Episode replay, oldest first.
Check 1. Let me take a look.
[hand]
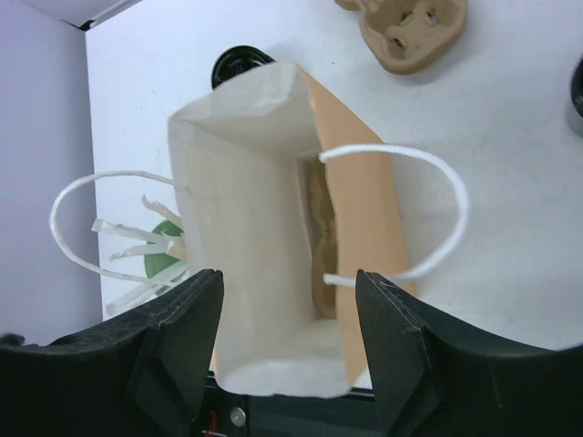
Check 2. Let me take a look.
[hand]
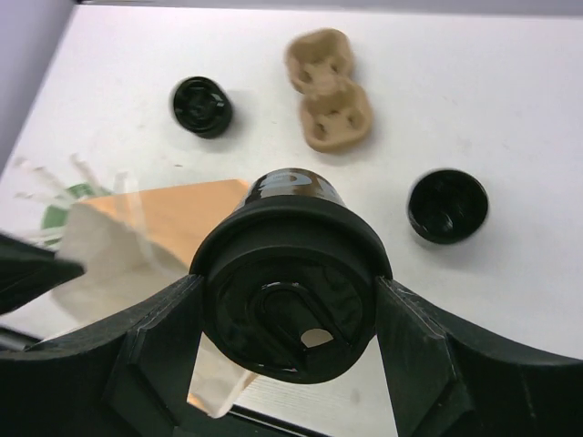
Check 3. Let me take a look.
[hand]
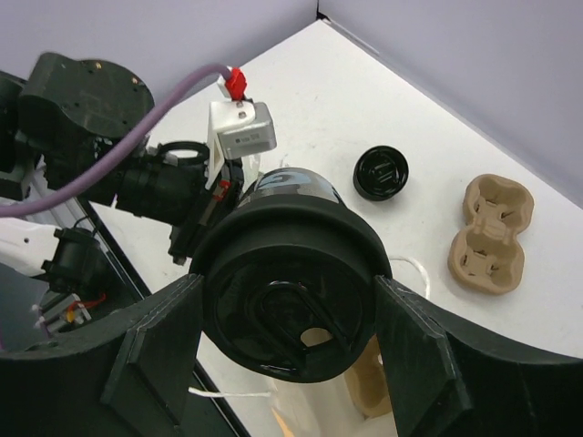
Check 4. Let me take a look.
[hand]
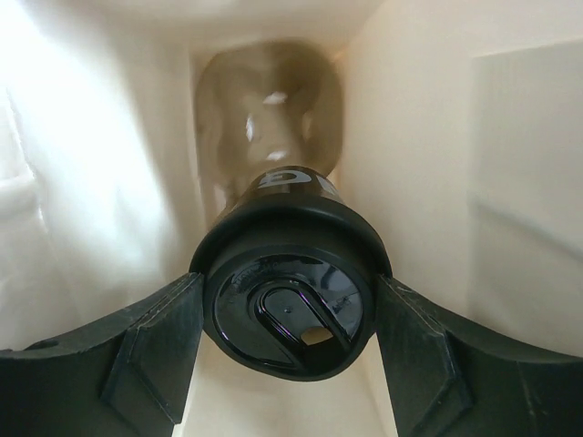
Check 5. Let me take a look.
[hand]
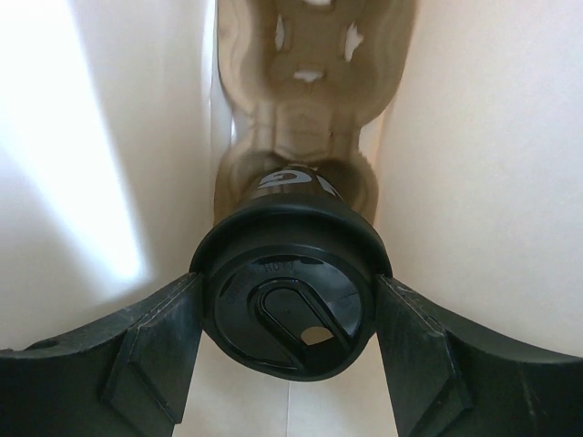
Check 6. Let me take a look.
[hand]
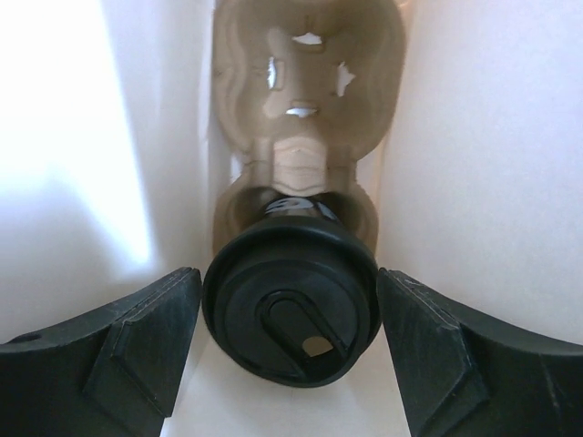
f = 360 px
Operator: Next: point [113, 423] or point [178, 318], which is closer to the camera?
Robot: point [113, 423]
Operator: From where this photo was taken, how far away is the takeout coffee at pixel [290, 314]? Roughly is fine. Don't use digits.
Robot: thirteen centimetres
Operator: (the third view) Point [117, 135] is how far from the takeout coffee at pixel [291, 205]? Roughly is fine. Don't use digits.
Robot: fourteen centimetres
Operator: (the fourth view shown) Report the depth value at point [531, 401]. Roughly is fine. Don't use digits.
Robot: five centimetres
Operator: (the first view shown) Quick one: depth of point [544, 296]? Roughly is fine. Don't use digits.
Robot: thirty-nine centimetres
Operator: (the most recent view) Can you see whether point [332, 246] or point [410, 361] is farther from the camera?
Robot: point [332, 246]
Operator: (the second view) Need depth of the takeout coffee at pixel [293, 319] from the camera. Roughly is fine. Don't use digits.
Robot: fifteen centimetres
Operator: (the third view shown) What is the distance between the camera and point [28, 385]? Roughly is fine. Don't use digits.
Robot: five centimetres
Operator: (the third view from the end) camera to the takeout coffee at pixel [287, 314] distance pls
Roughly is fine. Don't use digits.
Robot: fourteen centimetres
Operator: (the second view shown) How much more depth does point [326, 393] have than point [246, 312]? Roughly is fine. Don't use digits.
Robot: thirty-five centimetres
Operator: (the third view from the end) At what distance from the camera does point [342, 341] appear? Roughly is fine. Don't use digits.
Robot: fourteen centimetres
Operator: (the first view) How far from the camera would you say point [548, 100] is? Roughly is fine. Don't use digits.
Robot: thirty-nine centimetres
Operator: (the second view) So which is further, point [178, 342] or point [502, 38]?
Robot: point [502, 38]
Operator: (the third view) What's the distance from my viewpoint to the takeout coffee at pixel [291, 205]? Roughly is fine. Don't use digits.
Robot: fourteen centimetres
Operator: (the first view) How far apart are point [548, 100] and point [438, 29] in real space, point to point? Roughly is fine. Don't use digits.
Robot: fifteen centimetres
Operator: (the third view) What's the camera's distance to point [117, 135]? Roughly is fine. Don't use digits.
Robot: twenty-two centimetres
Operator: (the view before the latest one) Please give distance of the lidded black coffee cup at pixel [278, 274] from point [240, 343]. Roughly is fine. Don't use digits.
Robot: four centimetres
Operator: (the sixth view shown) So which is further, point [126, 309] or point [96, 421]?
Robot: point [126, 309]
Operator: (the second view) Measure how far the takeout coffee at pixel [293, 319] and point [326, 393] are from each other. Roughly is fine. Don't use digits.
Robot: forty-one centimetres
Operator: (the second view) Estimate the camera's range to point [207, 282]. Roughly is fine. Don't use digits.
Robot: fourteen centimetres
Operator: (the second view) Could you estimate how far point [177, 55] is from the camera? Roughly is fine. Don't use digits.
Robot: seventy-two centimetres
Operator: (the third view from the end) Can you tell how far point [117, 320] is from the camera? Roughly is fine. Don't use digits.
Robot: nine centimetres
